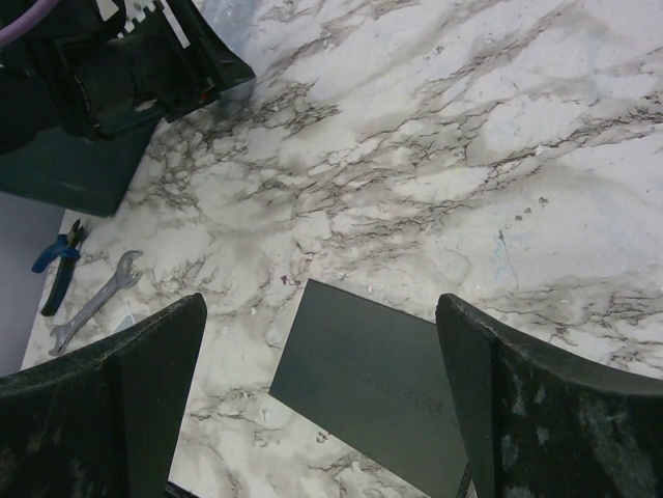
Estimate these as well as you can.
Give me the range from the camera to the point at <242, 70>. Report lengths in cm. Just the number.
45.0
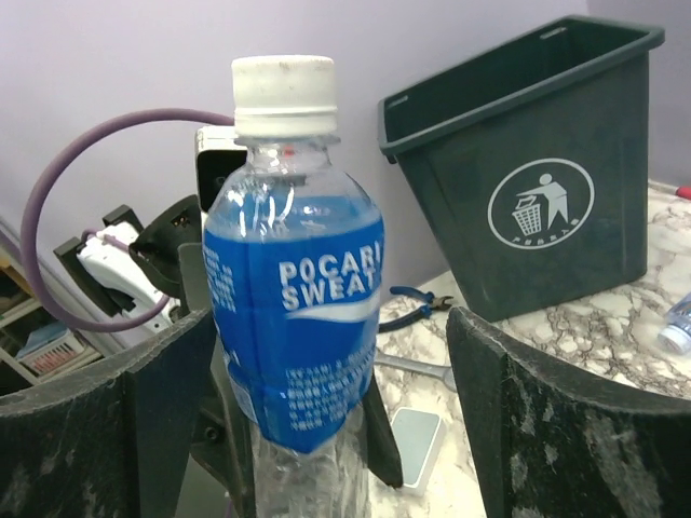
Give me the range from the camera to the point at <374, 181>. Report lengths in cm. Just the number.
77.4
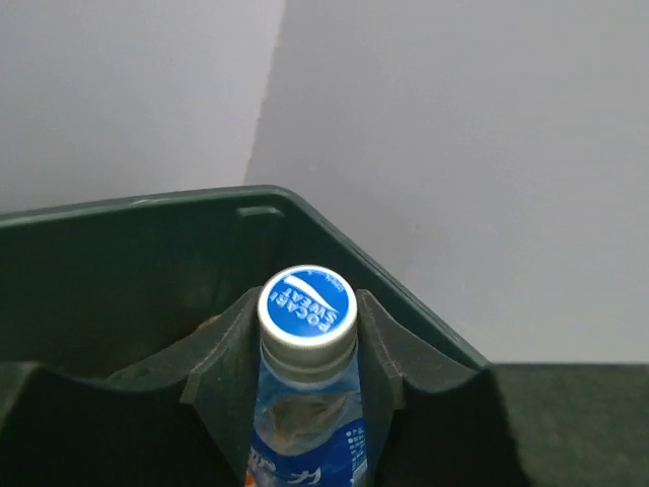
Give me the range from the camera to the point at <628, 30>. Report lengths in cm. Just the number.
27.2
